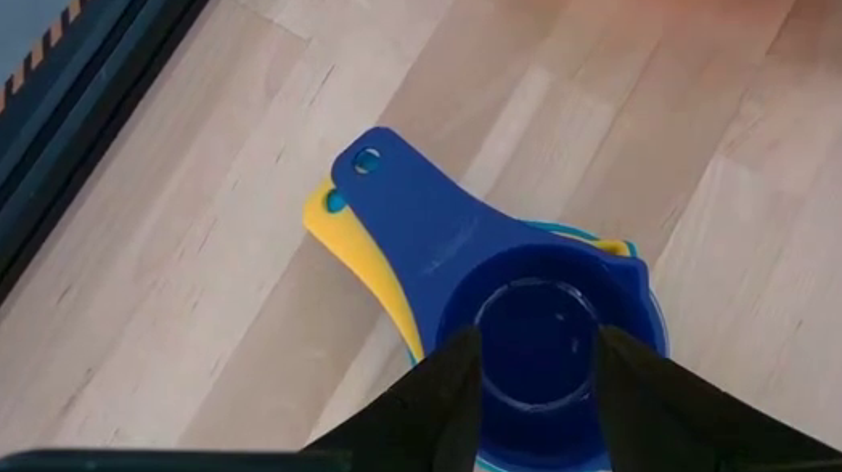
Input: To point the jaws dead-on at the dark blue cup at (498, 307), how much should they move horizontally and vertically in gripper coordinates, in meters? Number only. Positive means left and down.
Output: (+0.006, +0.026)
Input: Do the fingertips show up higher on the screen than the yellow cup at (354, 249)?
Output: no
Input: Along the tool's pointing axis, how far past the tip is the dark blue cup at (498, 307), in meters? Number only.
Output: 0.072
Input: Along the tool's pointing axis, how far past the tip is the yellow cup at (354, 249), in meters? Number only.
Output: 0.075
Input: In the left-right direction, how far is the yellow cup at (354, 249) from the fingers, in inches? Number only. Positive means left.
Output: +2.2
